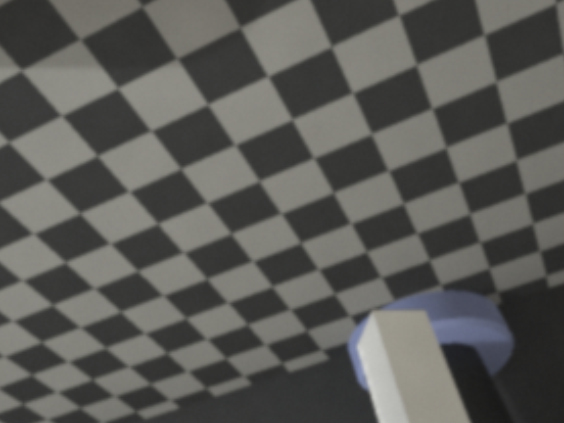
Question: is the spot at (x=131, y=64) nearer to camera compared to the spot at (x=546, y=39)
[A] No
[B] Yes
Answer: B

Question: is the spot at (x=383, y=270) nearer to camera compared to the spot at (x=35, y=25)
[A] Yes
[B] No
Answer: B

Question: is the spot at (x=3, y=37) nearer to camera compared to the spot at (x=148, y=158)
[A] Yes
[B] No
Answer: A

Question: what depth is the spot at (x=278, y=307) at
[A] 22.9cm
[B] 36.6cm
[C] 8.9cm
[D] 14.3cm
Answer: B

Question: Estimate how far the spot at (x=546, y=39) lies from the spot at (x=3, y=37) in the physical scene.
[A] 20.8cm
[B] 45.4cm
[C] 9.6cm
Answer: A

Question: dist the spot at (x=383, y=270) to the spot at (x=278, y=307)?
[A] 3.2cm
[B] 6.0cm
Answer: B

